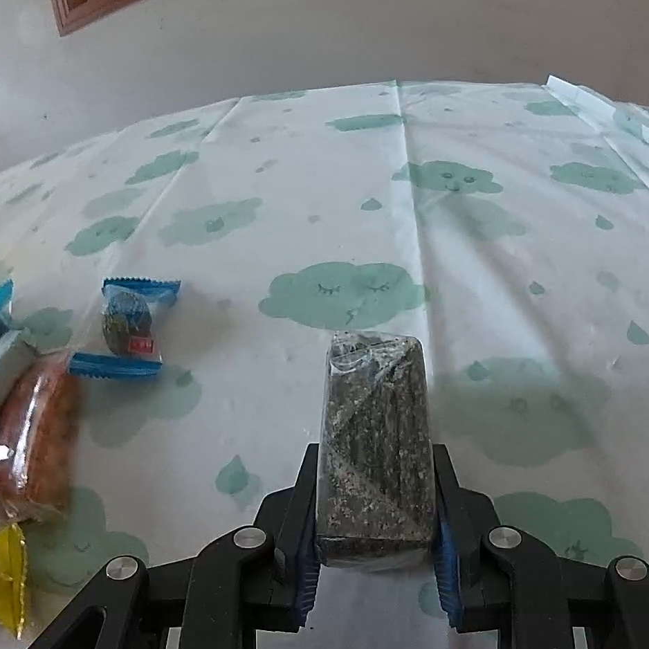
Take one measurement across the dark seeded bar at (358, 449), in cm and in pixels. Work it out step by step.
Actual size ≈ 2.6 cm
Edge pixels: (318, 448), (432, 451)
Size in the image = √((432 - 318)² + (451 - 448)²) = 114 px
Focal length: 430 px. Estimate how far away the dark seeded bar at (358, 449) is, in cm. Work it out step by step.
Depth = focal length × actual size / size in the image = 430 × 2.6 / 114 = 9.8 cm
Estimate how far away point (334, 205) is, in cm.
23.4
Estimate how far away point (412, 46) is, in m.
0.855
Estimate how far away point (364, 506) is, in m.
0.087
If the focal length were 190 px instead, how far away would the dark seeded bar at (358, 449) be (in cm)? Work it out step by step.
Depth = focal length × actual size / size in the image = 190 × 2.6 / 114 = 4.3 cm
